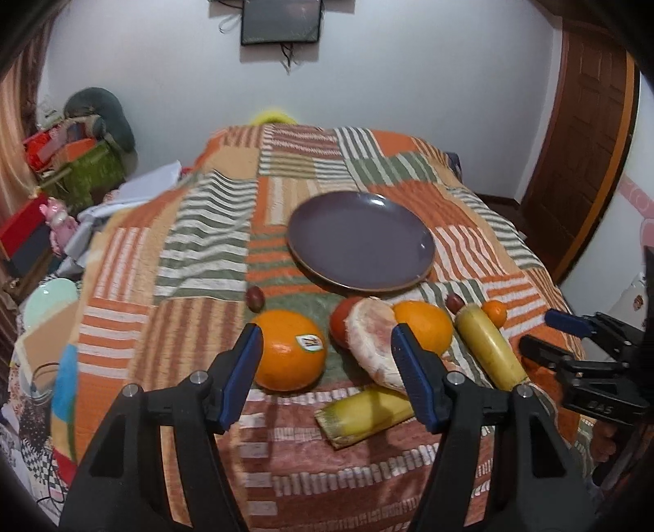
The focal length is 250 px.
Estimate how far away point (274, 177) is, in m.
0.472
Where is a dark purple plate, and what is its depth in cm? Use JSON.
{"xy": [359, 241], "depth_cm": 32.8}
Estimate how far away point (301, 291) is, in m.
0.262
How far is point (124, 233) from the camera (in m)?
0.262
